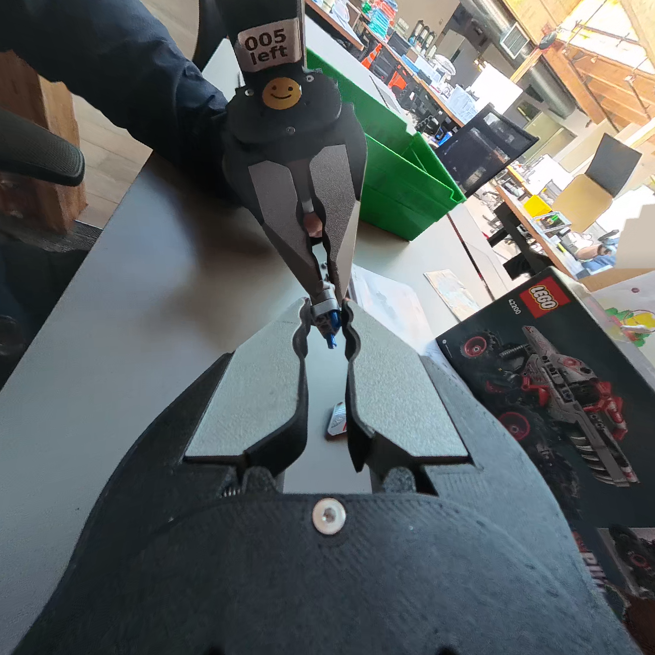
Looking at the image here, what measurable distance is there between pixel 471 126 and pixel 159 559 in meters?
2.02

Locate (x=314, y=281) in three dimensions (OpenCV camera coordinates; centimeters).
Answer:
(-0.8, -2.7, 16.0)

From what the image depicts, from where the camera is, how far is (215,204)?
0.27 meters

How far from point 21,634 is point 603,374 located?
0.36m

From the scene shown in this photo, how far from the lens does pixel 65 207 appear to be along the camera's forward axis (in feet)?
2.92

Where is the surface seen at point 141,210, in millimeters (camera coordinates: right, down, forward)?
(-151, -94, 222)

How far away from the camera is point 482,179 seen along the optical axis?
1364mm

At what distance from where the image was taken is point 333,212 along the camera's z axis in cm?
16.4

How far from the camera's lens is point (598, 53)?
193.52 inches

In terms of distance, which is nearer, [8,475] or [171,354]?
[8,475]

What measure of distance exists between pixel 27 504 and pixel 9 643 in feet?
0.14

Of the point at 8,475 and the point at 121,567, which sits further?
the point at 8,475

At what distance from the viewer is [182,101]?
0.23 m

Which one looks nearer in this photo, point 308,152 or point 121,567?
point 121,567

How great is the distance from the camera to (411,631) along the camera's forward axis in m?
0.04

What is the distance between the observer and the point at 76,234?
38.14 inches

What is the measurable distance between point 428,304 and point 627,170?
1903mm

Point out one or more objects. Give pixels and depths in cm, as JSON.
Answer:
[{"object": "small grey lego connector", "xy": [320, 311], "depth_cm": 14.3}, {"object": "blue pin", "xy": [333, 331], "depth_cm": 14.6}, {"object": "dark lego box", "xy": [549, 390], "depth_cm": 24.6}, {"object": "instruction booklet", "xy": [386, 305], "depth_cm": 32.6}]
